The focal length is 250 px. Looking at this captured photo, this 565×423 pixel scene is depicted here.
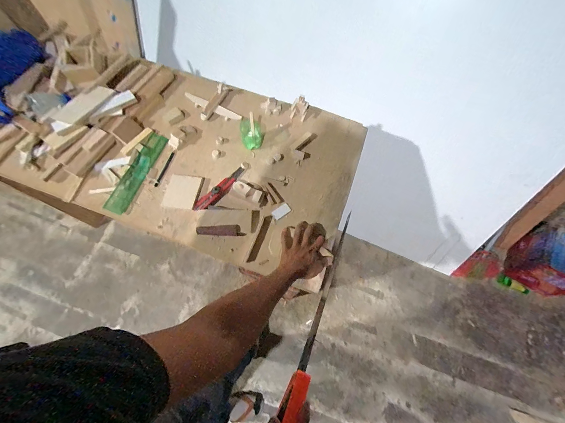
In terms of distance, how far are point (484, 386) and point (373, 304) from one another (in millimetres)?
590

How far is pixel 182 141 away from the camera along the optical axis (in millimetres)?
722

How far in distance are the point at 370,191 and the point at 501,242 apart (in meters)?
0.72

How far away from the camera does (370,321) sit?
1259mm

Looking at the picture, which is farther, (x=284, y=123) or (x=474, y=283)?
(x=474, y=283)

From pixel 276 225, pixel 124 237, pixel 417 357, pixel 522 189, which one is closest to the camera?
pixel 276 225

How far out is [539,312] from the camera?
1.25m

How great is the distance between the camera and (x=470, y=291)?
4.315 feet

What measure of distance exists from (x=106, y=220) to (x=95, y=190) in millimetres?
970

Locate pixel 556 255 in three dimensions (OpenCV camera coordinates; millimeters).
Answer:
(1265, 203, 1154)

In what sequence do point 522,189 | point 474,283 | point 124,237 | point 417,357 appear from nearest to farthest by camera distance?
point 522,189, point 417,357, point 474,283, point 124,237

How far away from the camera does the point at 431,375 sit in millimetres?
1165

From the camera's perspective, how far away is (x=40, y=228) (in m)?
1.32

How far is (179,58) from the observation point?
1.13 metres

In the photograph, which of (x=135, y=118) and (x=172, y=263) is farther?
(x=172, y=263)

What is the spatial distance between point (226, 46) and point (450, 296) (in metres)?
1.66

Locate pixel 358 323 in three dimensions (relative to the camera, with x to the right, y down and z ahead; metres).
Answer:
(0.380, 0.567, 1.256)

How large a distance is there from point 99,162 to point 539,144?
150.4cm

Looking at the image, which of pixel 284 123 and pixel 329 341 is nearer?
pixel 284 123

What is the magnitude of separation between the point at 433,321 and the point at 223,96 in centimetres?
143.1

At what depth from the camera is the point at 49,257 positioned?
55.13 inches

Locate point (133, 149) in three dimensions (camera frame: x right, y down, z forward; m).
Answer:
(-0.423, -0.177, 0.706)

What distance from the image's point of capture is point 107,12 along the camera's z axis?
1.02 meters
